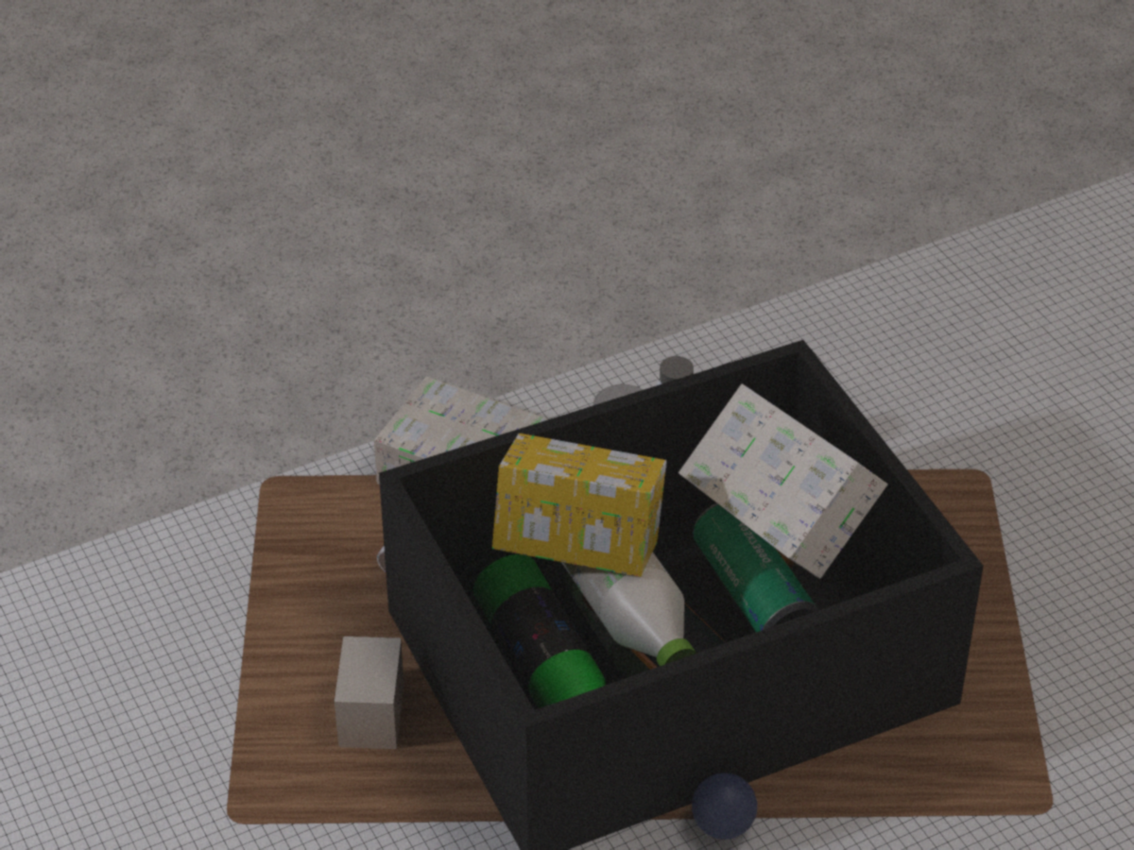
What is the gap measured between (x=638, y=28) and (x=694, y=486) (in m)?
1.892

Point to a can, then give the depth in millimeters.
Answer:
[750, 569], 2096 millimeters

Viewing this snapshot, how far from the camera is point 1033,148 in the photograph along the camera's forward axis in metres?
3.791

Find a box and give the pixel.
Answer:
(782,481)

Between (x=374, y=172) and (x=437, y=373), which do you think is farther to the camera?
(x=374, y=172)

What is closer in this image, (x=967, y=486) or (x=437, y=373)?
(x=967, y=486)

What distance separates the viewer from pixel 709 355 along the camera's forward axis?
245.1 cm

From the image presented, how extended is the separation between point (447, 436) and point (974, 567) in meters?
0.522

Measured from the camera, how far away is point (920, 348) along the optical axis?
2.459 metres

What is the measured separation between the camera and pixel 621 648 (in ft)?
6.947

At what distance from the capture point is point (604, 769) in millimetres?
1970

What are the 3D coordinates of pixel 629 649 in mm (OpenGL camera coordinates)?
(53, -188, -2112)

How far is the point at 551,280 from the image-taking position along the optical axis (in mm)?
3569

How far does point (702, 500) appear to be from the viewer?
2.274 meters

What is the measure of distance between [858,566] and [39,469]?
143.4 cm

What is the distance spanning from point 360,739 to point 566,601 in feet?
0.774

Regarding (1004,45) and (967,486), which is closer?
(967,486)

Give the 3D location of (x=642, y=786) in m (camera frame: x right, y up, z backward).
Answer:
(0.060, -0.288, -2.007)

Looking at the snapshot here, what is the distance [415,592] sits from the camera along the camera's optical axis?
2.094m
